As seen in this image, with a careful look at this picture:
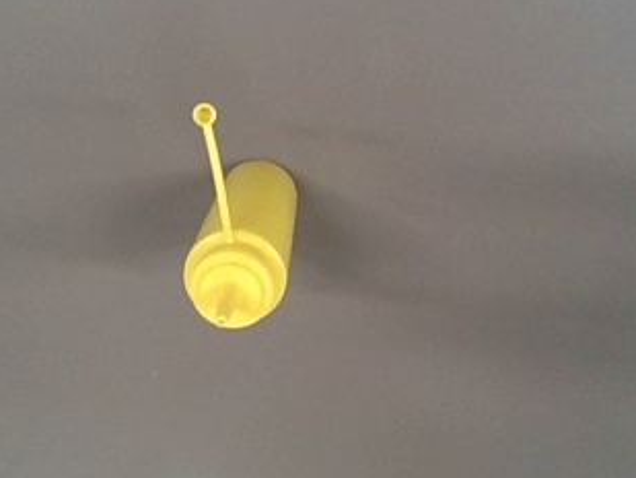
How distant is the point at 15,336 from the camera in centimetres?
53.2

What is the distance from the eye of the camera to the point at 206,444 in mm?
558

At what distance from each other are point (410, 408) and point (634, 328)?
0.16 meters

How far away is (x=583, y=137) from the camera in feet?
1.59

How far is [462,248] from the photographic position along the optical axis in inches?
20.03

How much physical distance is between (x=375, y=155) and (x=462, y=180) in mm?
56

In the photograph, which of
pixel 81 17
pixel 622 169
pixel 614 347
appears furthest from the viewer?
pixel 614 347

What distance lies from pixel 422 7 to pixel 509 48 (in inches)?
2.23

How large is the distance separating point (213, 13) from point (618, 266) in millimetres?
298

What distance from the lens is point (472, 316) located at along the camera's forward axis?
52.4cm

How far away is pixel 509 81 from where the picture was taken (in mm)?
474

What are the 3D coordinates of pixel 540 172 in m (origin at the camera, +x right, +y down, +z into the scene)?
(0.136, -0.041, 0.493)

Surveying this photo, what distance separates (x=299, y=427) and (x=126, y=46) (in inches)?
10.93

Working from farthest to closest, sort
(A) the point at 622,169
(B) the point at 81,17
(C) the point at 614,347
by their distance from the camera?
1. (C) the point at 614,347
2. (A) the point at 622,169
3. (B) the point at 81,17

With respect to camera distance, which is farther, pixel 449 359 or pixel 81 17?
pixel 449 359

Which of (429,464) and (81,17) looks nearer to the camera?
(81,17)

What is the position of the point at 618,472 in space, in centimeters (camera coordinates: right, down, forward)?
(21.0, 16.4, 56.4)

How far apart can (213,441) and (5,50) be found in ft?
0.96

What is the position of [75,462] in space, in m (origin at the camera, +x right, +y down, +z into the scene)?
(-0.173, 0.159, 0.564)

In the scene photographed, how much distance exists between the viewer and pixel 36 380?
54.3cm

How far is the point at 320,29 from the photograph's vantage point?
46.4 centimetres

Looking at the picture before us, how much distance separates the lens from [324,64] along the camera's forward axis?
471 millimetres

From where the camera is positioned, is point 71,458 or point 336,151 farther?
point 71,458
